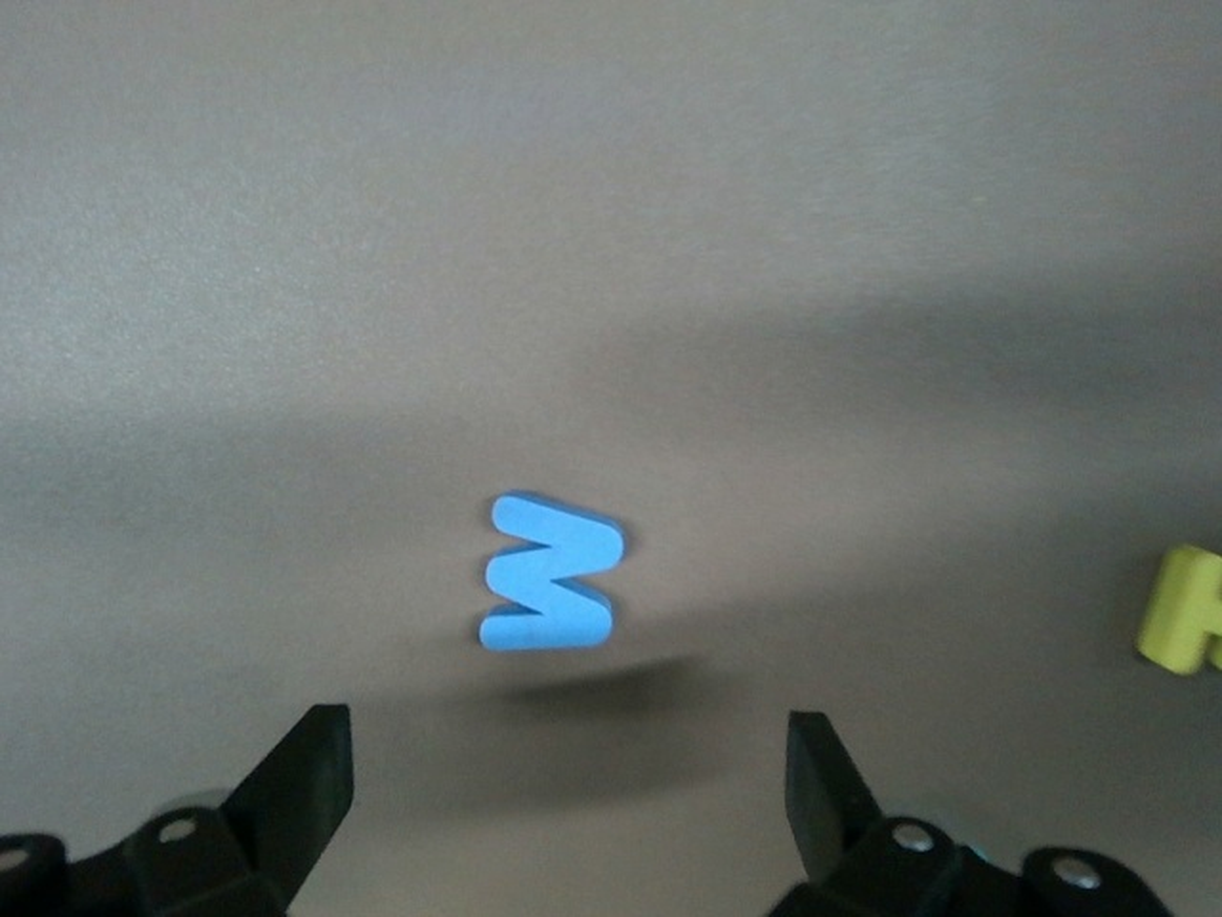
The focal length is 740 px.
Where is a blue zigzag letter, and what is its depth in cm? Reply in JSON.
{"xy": [558, 612], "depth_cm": 18.0}
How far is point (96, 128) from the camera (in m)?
0.159
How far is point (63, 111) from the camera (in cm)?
15.8
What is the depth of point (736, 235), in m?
0.169
